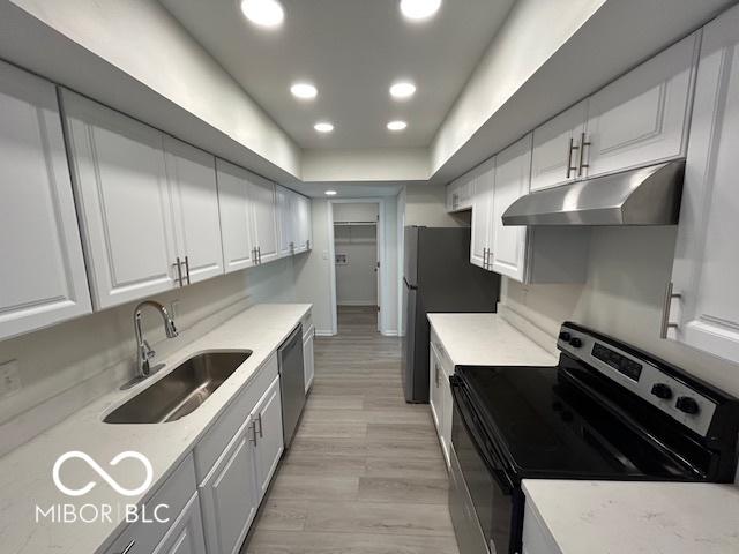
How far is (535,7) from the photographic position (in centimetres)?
99

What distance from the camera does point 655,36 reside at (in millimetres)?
788

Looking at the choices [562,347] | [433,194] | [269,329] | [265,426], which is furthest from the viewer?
[433,194]

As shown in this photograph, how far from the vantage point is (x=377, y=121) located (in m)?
2.38

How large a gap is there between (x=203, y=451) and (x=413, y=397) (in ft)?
6.85

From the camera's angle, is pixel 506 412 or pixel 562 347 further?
pixel 562 347

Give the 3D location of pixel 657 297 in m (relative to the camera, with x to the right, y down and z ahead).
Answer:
(1.08, 0.08, 1.13)

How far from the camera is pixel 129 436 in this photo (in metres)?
1.09

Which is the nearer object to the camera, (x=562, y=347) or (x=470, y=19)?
(x=470, y=19)

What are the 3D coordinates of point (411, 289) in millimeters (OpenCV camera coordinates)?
(386, 111, 2773)

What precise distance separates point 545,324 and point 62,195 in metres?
2.38

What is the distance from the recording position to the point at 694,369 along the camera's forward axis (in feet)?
3.23

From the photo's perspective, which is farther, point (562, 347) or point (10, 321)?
point (562, 347)

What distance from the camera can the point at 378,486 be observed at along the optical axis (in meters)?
2.01

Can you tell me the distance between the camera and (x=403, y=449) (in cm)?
234

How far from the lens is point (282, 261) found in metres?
4.27

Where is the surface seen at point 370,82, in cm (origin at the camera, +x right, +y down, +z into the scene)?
(0, -112, 175)

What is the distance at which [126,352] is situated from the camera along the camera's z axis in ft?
5.09

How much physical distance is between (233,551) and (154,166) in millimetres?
1831

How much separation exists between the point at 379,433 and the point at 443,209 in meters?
2.41

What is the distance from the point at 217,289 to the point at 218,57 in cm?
165

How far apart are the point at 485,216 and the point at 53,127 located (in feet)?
7.10

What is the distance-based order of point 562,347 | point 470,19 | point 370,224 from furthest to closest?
point 370,224
point 562,347
point 470,19
